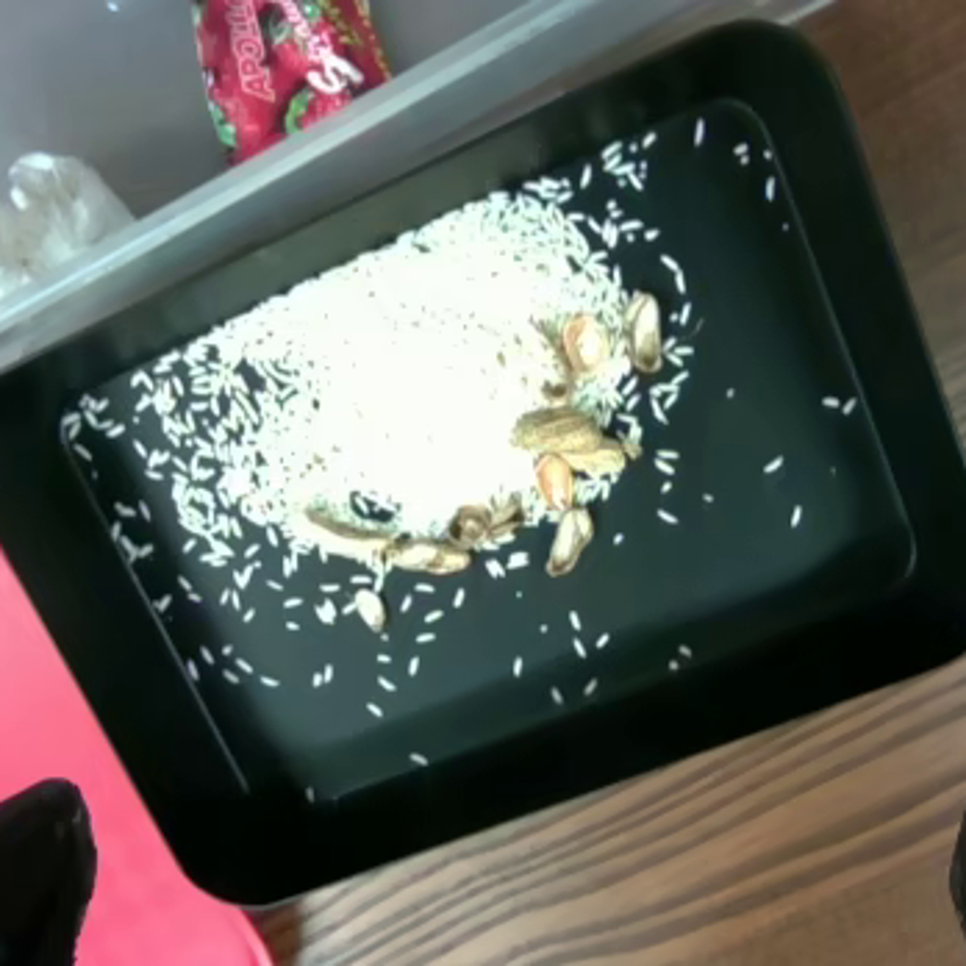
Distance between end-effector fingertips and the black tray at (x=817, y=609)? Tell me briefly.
Distance is 8.9 inches.
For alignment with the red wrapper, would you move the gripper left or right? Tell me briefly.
That's left.
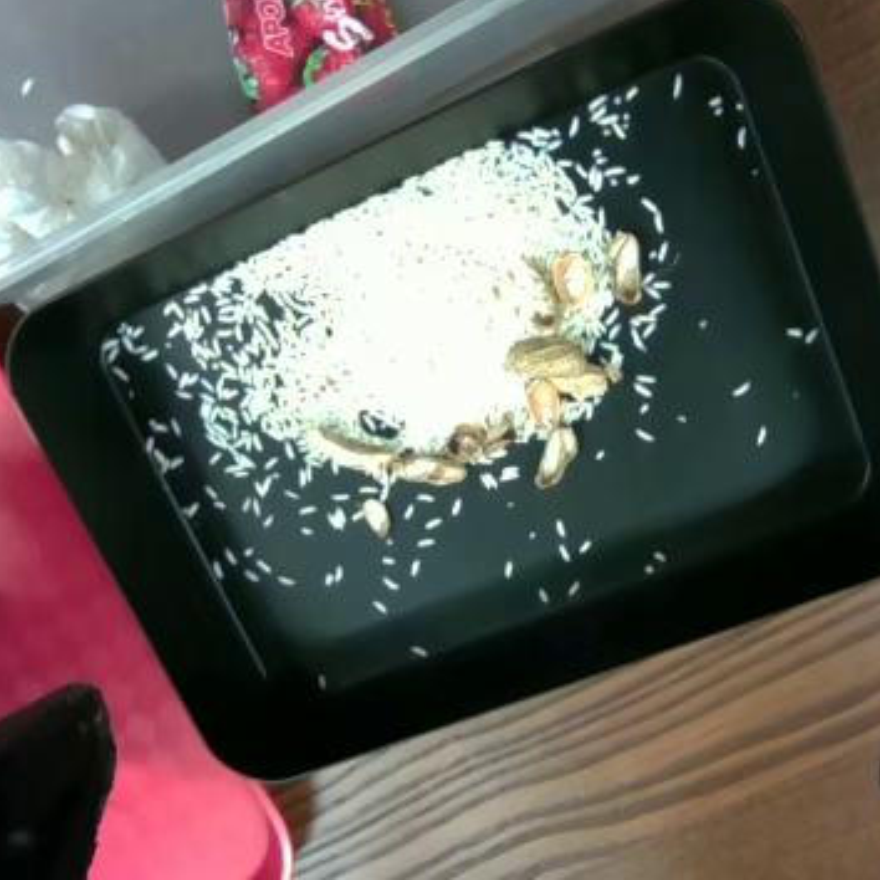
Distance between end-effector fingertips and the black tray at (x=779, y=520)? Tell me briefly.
Distance is 8.9 inches.
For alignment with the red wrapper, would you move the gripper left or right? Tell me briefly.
That's left.
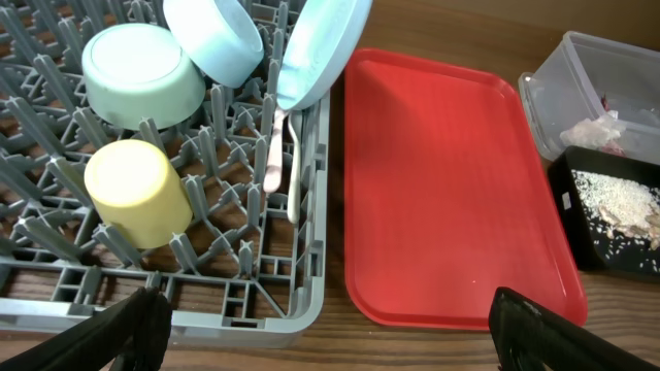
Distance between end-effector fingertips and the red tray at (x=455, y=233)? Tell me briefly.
Distance is 14.2 inches.
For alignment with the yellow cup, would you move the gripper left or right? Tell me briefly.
That's left.
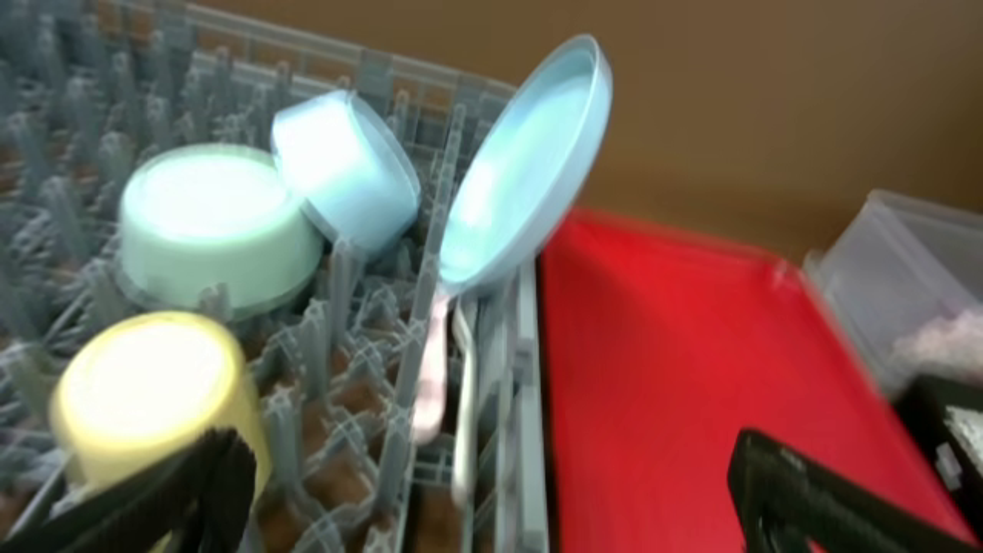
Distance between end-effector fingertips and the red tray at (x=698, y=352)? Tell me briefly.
Distance is 14.9 inches.
